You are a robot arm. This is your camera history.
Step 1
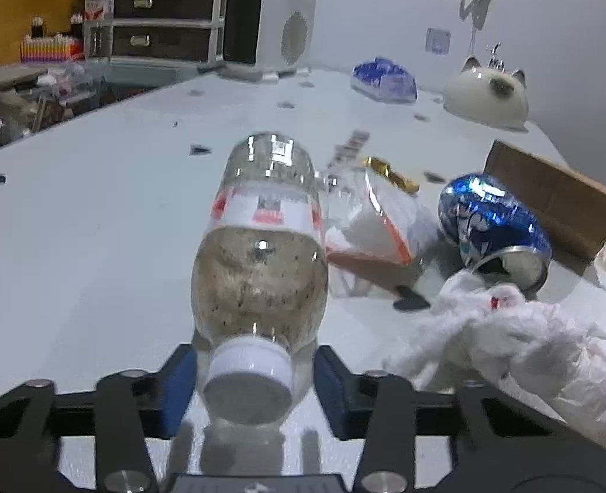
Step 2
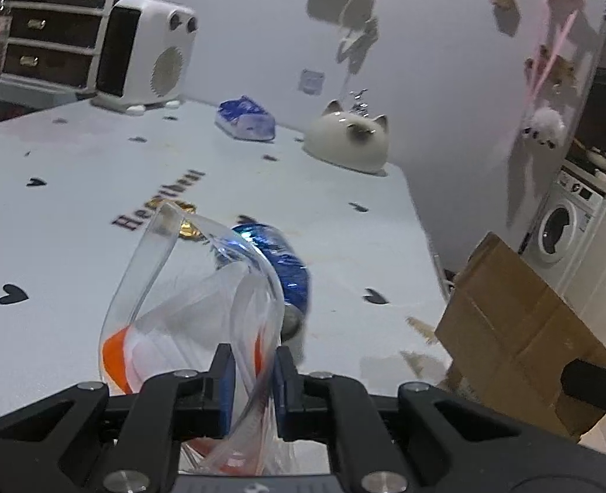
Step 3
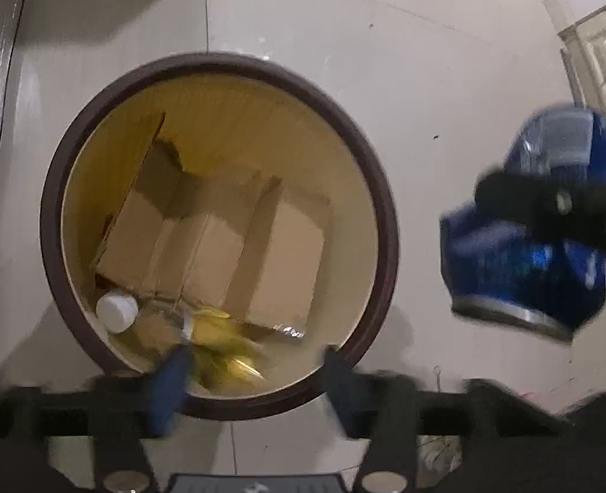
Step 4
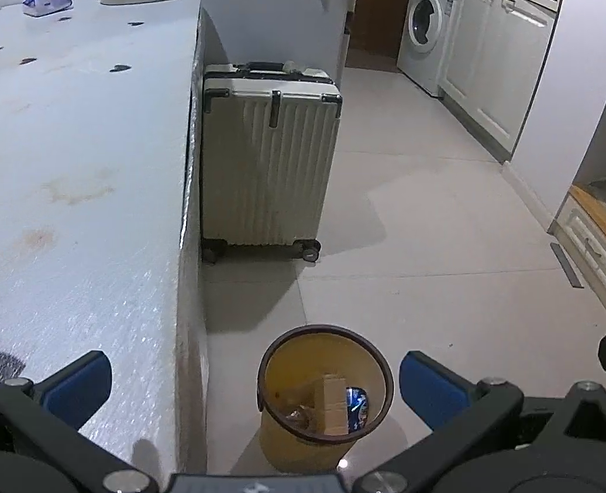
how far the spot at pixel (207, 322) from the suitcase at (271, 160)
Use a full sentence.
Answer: A straight line from the spot at pixel (207, 322) to the suitcase at (271, 160) would be 45.3 centimetres long.
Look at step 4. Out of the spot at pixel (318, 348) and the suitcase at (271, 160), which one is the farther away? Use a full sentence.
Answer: From the camera's viewpoint, the farther of the spot at pixel (318, 348) and the suitcase at (271, 160) is the suitcase at (271, 160).
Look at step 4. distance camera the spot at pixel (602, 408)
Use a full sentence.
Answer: Seen from the camera, the spot at pixel (602, 408) lies at a depth of 7.7 centimetres.
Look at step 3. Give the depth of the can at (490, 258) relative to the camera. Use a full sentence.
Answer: From the lens, the can at (490, 258) is about 14.0 centimetres away.
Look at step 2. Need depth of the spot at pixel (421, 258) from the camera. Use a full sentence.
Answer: From where the picture was taken, the spot at pixel (421, 258) is about 56.7 centimetres away.
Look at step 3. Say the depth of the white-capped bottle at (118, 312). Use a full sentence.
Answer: The camera depth at the white-capped bottle at (118, 312) is 30.4 centimetres.
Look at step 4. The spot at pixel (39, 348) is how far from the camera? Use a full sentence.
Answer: The range from the camera to the spot at pixel (39, 348) is 17.7 centimetres.
